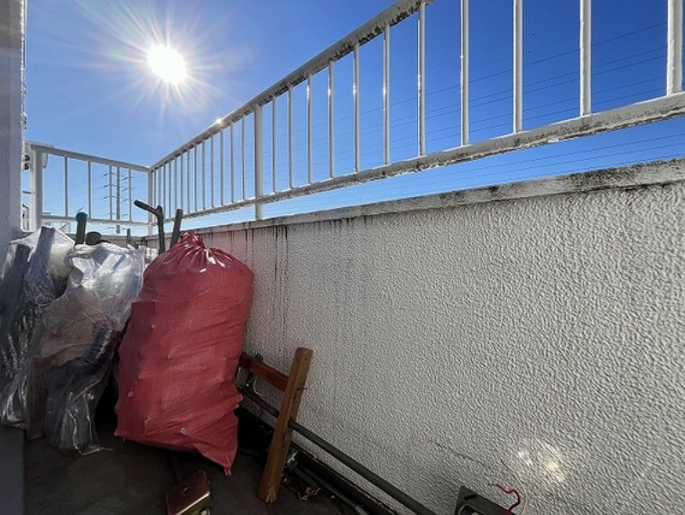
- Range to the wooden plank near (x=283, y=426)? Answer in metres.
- 1.2 m
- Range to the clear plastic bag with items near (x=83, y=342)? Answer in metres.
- 1.5 m
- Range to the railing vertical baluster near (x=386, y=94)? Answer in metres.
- 1.2 m
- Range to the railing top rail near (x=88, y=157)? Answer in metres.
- 2.8 m
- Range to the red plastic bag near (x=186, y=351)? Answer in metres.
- 1.3 m
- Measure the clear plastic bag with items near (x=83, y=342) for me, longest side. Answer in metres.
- 0.8 m
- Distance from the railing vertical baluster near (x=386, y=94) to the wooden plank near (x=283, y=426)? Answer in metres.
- 1.1 m
